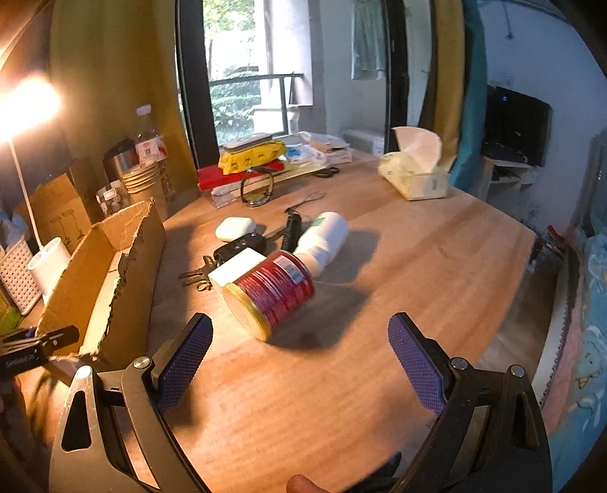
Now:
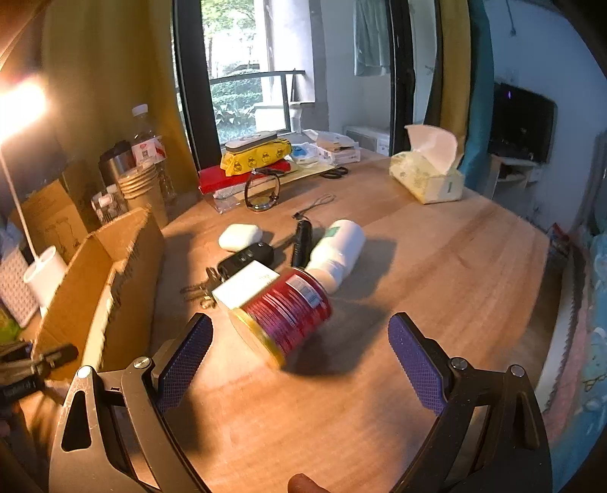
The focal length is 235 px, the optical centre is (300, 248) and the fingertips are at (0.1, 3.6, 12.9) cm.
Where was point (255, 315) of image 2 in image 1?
[244, 288]
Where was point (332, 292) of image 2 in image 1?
[317, 276]
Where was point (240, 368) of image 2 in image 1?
[231, 342]
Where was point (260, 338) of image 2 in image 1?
[249, 309]
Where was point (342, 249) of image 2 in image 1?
[326, 236]
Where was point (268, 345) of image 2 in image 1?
[256, 315]
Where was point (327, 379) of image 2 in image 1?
[310, 352]
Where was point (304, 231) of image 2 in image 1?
[293, 223]
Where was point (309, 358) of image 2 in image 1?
[293, 332]
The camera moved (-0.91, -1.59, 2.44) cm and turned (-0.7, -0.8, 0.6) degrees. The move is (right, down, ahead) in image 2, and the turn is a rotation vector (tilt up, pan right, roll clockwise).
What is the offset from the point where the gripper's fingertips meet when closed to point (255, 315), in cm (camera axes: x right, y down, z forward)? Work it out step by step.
In image 1: (244, 288)
Lens distortion: small
Corrected for the turn = (244, 288) rotated by (0.7, 0.8, -0.6) degrees = (248, 285)
Disparity in y = 285 - 315 = -30 px
Pixels from centre = 285 - 248 = 37 px
Depth = (focal length · move down - pixels from centre · move ahead) / disparity = (235 · (-1.59) - 37 · 2.44) / (-30) = (-373.65 - 90.28) / (-30) = -463.93 / (-30) = 15.5 cm
Right of the camera ≈ -3.1 cm
Down from the camera ≈ 4.6 cm
Offset = (right, down, depth) - fingertips = (-3.1, 4.6, 15.5) - (0.1, 3.6, 12.9) = (-3.2, 1.0, 2.6) cm
Between the fingers? no
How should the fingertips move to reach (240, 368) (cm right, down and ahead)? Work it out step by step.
In image 1: (231, 342)
Lens distortion: too large to triangulate
Estimated depth ≈ 17.2 cm
Right of the camera ≈ -4.9 cm
Down from the camera ≈ 9.9 cm
Offset = (right, down, depth) - fingertips = (-4.9, 9.9, 17.2) - (0.1, 3.6, 12.9) = (-5.0, 6.3, 4.3) cm
Between the fingers? no
